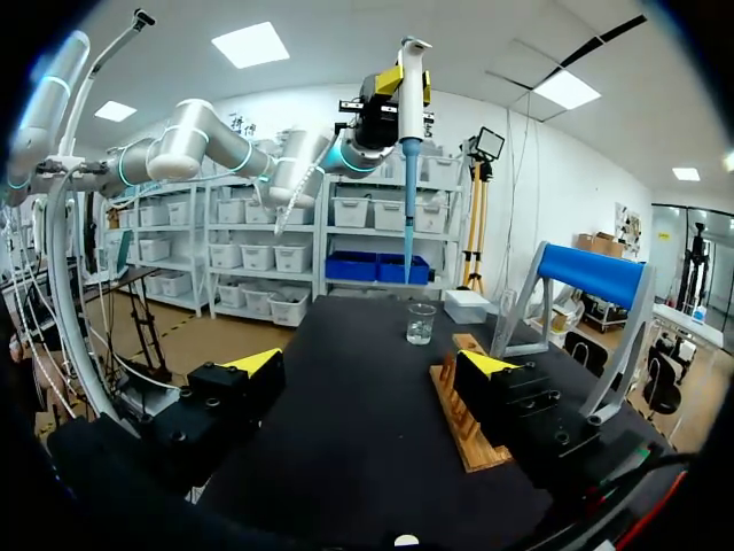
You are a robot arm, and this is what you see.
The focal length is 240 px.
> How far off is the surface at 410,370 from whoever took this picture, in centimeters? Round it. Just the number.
44
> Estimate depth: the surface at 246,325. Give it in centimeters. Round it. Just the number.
206
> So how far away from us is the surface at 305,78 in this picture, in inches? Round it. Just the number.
79
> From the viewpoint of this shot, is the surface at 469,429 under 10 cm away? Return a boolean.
false
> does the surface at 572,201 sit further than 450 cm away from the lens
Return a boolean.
false
